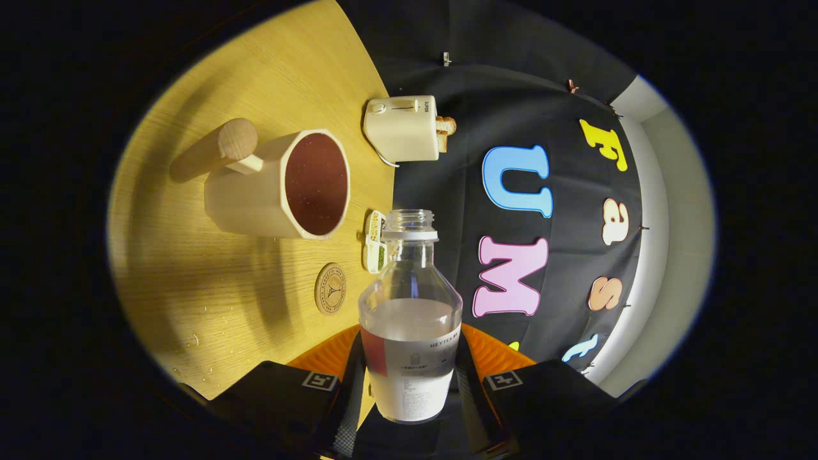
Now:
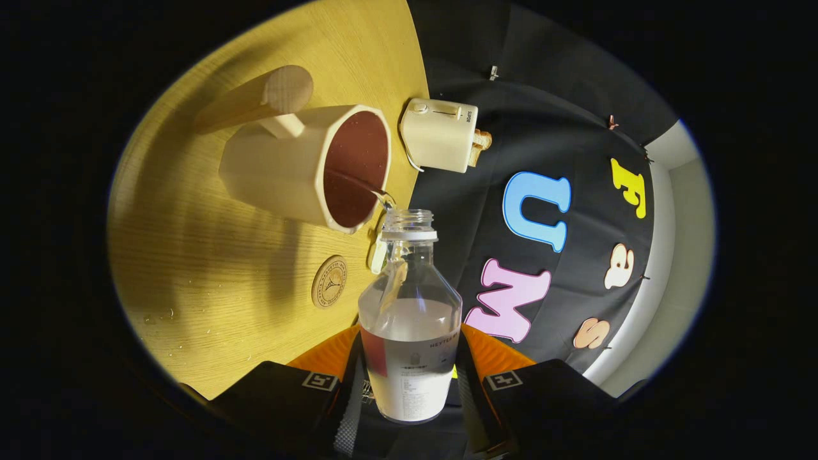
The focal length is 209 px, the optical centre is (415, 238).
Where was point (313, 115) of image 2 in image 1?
[267, 149]
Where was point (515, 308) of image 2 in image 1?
[519, 280]
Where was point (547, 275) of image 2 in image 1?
[543, 242]
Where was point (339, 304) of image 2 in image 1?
[344, 308]
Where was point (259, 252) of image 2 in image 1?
[258, 272]
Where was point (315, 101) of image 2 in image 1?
[273, 127]
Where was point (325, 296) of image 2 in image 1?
[329, 303]
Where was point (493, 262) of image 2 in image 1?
[487, 239]
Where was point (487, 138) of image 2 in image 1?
[450, 123]
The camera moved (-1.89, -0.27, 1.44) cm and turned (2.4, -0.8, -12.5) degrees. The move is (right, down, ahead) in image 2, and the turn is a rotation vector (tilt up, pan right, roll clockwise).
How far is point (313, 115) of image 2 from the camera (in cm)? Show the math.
In image 1: (267, 149)
Lens distortion: too large to triangulate
Estimated depth ≈ 7.8 cm
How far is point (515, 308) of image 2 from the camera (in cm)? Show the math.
In image 1: (519, 280)
Lens distortion: too large to triangulate
Estimated depth ≈ 69.9 cm
